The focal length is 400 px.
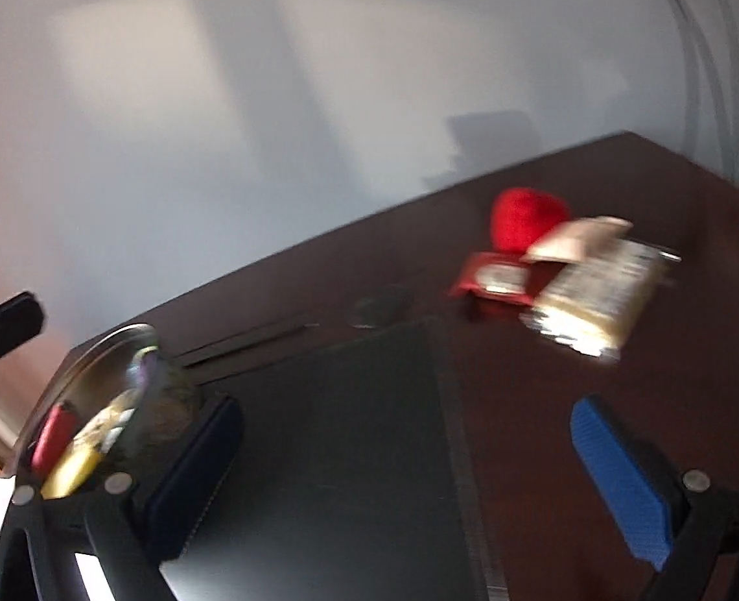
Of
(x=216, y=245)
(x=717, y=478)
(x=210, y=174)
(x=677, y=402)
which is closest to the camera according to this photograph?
(x=717, y=478)

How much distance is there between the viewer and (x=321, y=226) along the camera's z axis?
55.7cm

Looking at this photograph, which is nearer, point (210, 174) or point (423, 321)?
point (423, 321)

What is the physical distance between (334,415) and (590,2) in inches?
22.91

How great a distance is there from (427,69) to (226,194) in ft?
1.051

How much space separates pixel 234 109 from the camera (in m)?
0.454

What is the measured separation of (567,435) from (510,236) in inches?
6.92

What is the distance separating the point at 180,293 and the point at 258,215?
0.210m

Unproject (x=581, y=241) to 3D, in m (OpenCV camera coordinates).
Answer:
(0.155, -0.042, 0.259)

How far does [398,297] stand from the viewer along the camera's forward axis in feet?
1.216

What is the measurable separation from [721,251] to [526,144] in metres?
0.321

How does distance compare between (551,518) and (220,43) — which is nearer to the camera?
(551,518)

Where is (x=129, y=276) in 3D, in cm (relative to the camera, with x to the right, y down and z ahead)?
(-41.8, -3.6, 59.7)

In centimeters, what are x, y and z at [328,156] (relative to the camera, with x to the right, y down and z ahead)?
(-5.7, -18.8, 49.7)

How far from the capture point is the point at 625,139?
0.442 m

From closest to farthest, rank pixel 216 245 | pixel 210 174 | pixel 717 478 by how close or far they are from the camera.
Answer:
pixel 717 478 < pixel 210 174 < pixel 216 245

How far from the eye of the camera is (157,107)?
1.446 feet

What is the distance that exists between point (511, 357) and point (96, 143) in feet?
2.006

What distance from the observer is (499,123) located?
46.9 centimetres

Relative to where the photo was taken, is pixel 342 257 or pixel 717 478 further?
pixel 342 257

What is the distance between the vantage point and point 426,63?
0.425m

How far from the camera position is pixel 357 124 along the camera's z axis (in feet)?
1.551

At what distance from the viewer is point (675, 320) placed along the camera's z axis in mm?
210
